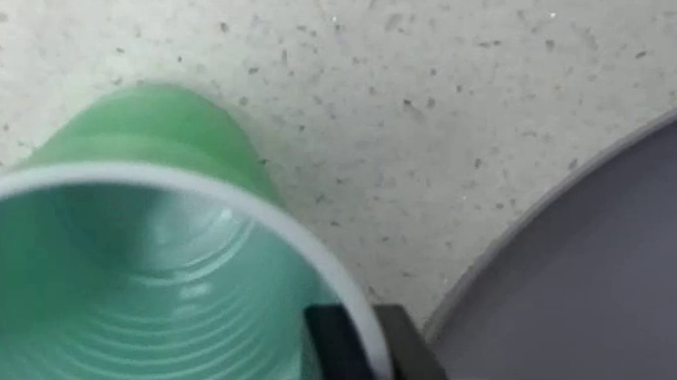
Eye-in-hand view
Query: I need the actual distance from point (587,273) to the green cup at pixel (122,328), not the on-screen one. I need it in millimeters. A rough figure will do. Leave out the unit.
Result: 127
Query: I need the actual distance from point (19,127) to point (539,109), not the on-screen one. I need it in millimeters. A rough figure will do. Leave out the unit.
Result: 141
Query: I need the actual distance from point (319,57) to point (407,64), not the on-screen one. I need it in millimeters. A rough figure will do. Leave out the unit.
Result: 22
Query: I need the actual distance from point (620,120) to point (353,60), not the on-screen one. I need it in millimeters. A rough figure will do. Leave out the unit.
Result: 70
Query: Quick one: depth of the green cup at pixel (122,328), in millimeters? A rough figure will do. Leave out the unit.
Result: 231
Query: What's the depth of point (587,273) in this frame, in millimeters? A rough figure will do. Leave out the unit.
Result: 260
Query: How far into the scene is point (319,57), counting from the camera, in millimeters? A rough figure will do. Leave out the unit.
Result: 244
